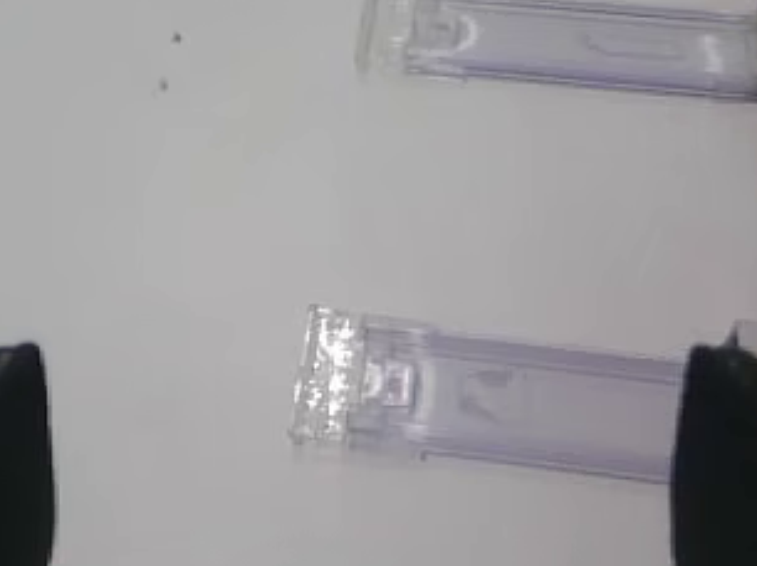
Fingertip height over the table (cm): 19.9
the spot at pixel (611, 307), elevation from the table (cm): 0.0
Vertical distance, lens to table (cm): 31.3
